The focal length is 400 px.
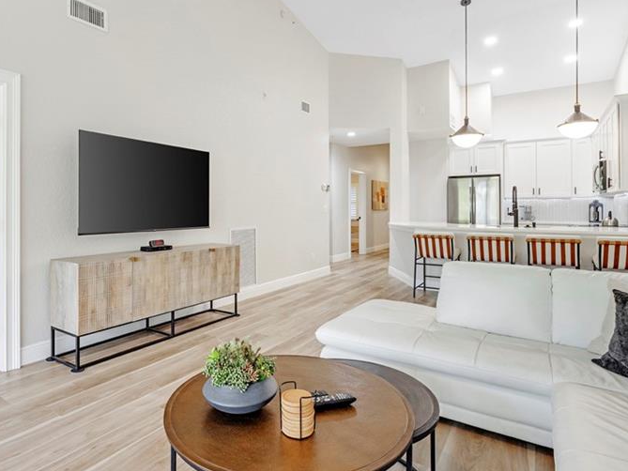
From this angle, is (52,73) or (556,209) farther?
(556,209)

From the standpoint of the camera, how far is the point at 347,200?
930cm

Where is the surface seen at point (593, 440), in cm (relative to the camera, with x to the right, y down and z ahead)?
(92, 67, 149)

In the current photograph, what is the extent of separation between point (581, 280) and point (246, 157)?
3.66 m

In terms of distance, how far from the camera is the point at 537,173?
796 cm

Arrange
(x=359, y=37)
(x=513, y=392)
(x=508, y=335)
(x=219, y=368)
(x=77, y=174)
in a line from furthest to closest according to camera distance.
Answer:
(x=359, y=37) → (x=77, y=174) → (x=508, y=335) → (x=513, y=392) → (x=219, y=368)

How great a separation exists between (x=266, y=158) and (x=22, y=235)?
10.3 feet

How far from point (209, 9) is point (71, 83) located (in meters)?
1.99

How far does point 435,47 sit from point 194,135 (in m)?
4.21

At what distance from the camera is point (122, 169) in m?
3.25

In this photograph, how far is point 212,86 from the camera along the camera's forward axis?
14.4 ft

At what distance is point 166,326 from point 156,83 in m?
2.41

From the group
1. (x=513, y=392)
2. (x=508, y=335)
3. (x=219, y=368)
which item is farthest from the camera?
(x=508, y=335)

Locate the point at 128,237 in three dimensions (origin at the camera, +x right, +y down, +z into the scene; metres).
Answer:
(-1.75, 0.01, 3.60)

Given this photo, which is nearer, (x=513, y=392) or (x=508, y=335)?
(x=513, y=392)

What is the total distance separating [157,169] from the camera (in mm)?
3582

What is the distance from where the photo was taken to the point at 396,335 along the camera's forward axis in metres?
2.47

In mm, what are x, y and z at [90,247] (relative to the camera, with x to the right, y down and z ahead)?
(-1930, 95, 3276)

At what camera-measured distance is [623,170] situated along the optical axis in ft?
15.0

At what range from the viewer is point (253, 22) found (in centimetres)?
494

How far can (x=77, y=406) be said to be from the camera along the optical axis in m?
2.37

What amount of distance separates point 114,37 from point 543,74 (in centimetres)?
714

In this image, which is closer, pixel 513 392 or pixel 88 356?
pixel 513 392
